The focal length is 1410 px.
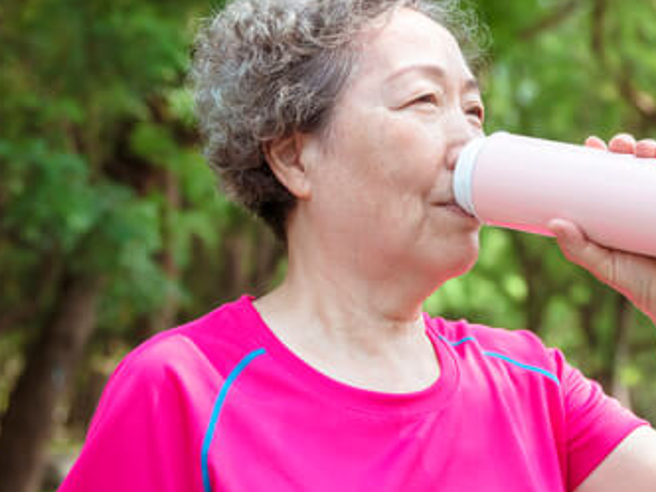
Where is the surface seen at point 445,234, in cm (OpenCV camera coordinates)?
(16, -2, 195)

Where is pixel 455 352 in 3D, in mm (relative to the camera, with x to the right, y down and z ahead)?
(192, 160, 2122)

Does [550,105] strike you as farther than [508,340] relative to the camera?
Yes

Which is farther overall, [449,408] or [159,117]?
[159,117]

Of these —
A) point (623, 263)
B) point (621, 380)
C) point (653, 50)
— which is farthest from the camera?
point (621, 380)

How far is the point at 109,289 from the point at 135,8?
2576 mm

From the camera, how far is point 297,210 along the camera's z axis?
6.99ft

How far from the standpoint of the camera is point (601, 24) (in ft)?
53.1

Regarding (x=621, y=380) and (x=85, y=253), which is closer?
(x=85, y=253)

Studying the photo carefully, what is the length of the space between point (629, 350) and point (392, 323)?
2849cm

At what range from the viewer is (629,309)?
25.4 meters

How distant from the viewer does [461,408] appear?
2.00 m

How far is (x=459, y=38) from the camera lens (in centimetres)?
220

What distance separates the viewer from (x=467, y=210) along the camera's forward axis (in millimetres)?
1920

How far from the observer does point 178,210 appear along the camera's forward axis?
12.9 metres

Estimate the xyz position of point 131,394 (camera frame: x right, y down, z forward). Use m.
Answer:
(-0.25, 0.19, 1.83)

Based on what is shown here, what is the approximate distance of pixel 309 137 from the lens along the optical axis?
204cm

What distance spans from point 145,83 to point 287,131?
6.42 m

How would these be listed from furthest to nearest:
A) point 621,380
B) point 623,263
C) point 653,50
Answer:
point 621,380 → point 653,50 → point 623,263

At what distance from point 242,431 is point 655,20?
1771 centimetres

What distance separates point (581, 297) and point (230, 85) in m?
26.2

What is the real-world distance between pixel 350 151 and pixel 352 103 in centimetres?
7

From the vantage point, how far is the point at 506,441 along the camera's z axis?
2011 millimetres
